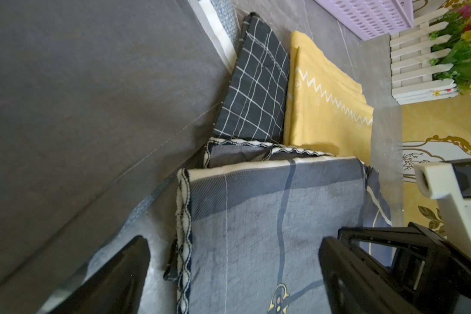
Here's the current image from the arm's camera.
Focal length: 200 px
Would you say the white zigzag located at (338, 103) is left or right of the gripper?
Pretty sure it's right.

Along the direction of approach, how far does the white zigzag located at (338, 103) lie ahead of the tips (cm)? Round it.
About 20 centimetres.

